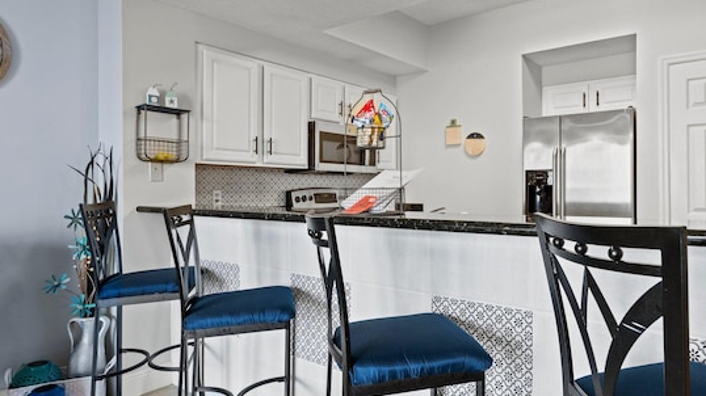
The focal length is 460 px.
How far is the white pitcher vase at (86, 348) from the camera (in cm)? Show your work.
Edge pixels: (88, 317), (88, 376)
True size ≈ 32.0 cm
Size in the image = 376 - 317 = 59 px
Depth = focal length × true size / size in the image = 460 × 32.0 / 59 = 249.5 cm
